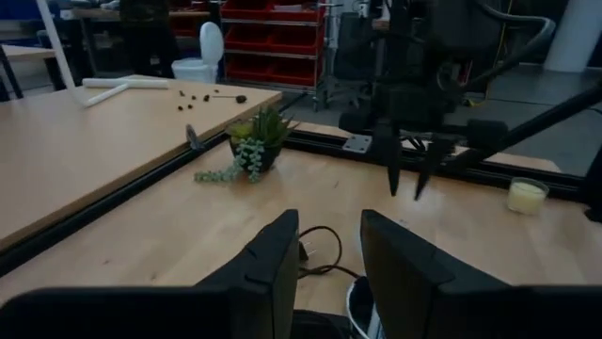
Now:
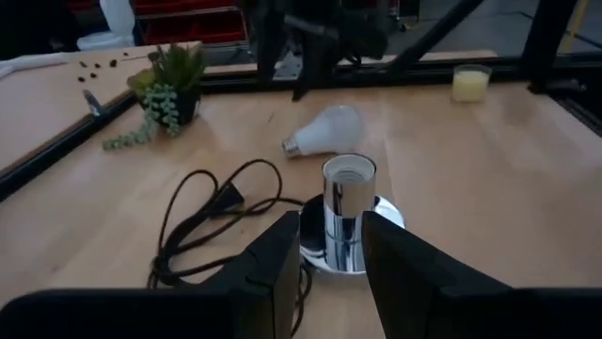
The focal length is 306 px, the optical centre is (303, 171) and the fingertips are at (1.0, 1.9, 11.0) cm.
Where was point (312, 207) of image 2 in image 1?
[366, 284]
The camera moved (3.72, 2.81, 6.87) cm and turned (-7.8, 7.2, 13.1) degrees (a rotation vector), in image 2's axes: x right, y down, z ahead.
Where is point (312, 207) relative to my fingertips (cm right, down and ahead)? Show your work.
Same point in image 1: (366, 284)
Lens distortion: small
Without the rotation = (366, 284) rotated by (7.8, -7.2, -13.1) degrees = (343, 225)
Shift in x = 343 − 312 = 31 px
Pixels from centre = 343 − 303 = 40 px
Depth = (focal length × move right − pixels from centre × move ahead) ÷ shift = (306 × 3.72 − 40 × 6.87) ÷ 31 = (1138.32 − 274.8) ÷ 31 = 863.52 ÷ 31 = 27.9 cm
Right of the camera = (x − centre x) × depth ÷ focal length = (312 − 303) × 27.9 ÷ 306 = 0.8 cm
Down from the camera = (y − centre y) × depth ÷ focal length = (207 − 171) × 27.9 ÷ 306 = 3.3 cm
From the fingertips = (right, down, depth) − fingertips = (0.8, 3.3, 27.9) − (1.0, 1.9, 11.0) = (-0.2, 1.4, 16.9) cm
Between the fingers? no
